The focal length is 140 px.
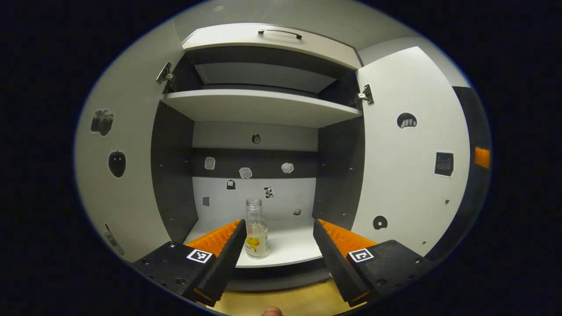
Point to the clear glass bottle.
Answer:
(256, 230)

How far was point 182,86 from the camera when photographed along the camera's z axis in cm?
25.2

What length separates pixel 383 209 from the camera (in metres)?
0.21

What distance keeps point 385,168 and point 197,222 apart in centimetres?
60.7

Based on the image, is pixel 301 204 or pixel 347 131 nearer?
pixel 347 131

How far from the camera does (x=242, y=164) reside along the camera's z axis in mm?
474

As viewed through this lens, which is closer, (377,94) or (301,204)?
(377,94)

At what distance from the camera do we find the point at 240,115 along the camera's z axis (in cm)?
37.7

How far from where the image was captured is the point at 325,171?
47.5 centimetres

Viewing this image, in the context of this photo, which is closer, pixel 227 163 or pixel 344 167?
pixel 344 167

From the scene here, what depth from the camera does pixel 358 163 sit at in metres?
0.31

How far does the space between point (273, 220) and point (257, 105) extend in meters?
0.47

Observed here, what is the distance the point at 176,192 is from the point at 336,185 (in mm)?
469

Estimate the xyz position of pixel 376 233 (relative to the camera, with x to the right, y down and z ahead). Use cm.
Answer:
(20.4, 17.8, 20.6)

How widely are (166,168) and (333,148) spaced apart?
0.48 metres

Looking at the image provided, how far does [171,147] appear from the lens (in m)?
0.27

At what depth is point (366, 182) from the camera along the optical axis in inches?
10.66

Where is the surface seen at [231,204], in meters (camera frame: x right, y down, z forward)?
(-0.180, 0.186, 0.473)
